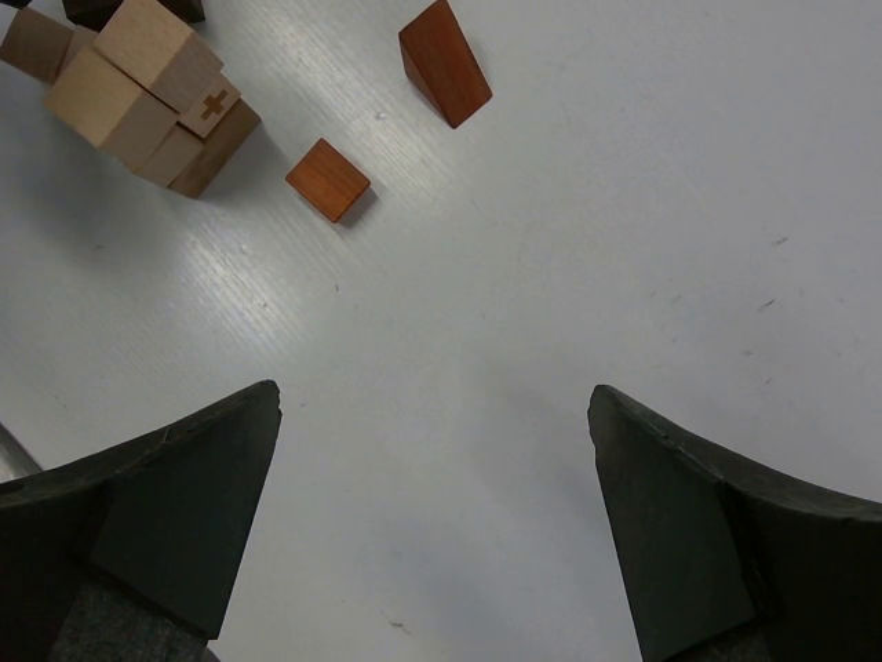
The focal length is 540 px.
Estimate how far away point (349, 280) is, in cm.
30.3
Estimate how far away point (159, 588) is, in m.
0.090
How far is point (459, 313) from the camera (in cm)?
30.4
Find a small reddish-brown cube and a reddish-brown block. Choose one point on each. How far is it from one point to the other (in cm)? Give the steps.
Small reddish-brown cube: at (323, 178), depth: about 28.4 cm
Reddish-brown block: at (443, 68), depth: about 27.8 cm
Difference in the image plane: about 8.4 cm
Depth difference = 28.4 - 27.8 = 0.6 cm
Straight-line distance = sqrt(difference in the image plane^2 + depth difference^2) = sqrt(8.4^2 + 0.6^2) = 8.4 cm
